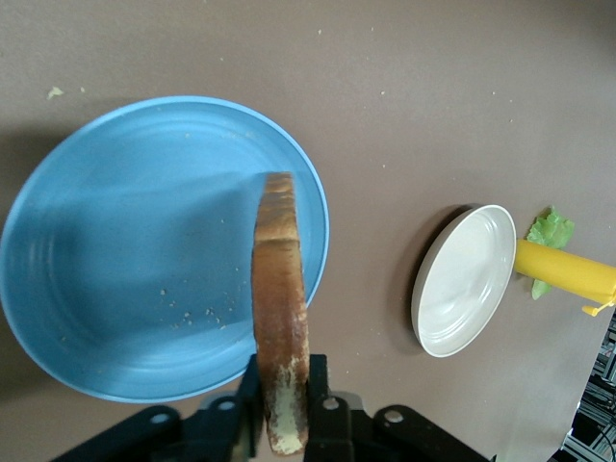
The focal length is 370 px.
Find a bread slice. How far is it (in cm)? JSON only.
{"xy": [279, 298], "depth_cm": 12.2}
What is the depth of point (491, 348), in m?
0.633
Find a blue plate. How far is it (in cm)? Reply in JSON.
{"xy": [127, 244], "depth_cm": 23.0}
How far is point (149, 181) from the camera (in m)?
0.227
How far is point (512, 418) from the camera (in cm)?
83.0
